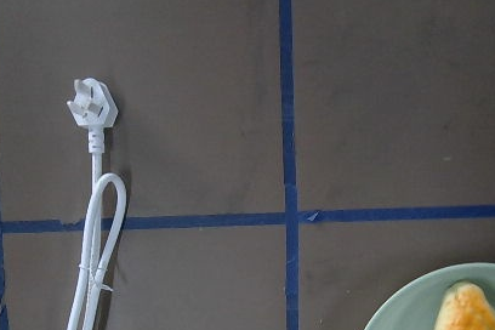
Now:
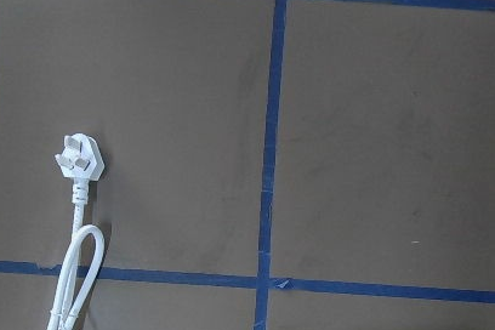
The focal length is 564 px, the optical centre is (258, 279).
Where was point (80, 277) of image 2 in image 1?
[105, 229]
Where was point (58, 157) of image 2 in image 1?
[70, 104]
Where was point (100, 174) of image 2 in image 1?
[114, 119]
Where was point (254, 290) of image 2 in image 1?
[283, 226]
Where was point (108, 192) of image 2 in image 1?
[124, 137]
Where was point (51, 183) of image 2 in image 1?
[66, 134]
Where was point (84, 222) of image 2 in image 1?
[103, 171]
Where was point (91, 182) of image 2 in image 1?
[106, 129]
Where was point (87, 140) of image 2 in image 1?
[98, 84]
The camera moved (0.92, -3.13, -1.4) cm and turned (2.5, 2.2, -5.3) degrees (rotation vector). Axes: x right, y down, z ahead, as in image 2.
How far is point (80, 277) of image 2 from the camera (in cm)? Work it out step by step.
Same point in image 1: (105, 229)
Lens distortion: small
With the camera's turn undone = (105, 229) rotated by (-2.5, -2.2, 5.3) degrees = (86, 238)
Disparity in y = 238 - 277 = -39 px
Pixels from centre = 238 - 279 = -41 px
Depth = (focal length · move down - pixels from centre · move ahead) / disparity = (564 · (-3.13) - (-41) · (-1.4)) / (-39) = (-1765.32 - 57.4) / (-39) = -1822.72 / (-39) = 46.7 cm
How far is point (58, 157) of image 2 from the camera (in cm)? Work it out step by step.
Same point in image 1: (70, 104)
Lens distortion: small
With the camera's turn undone = (70, 104) rotated by (-2.5, -2.2, 5.3) degrees = (64, 111)
Disparity in y = 111 - 157 = -46 px
Pixels from centre = 111 - 279 = -168 px
Depth = (focal length · move down - pixels from centre · move ahead) / disparity = (564 · (-3.13) - (-168) · (-1.4)) / (-46) = (-1765.32 - 235.2) / (-46) = -2000.52 / (-46) = 43.5 cm
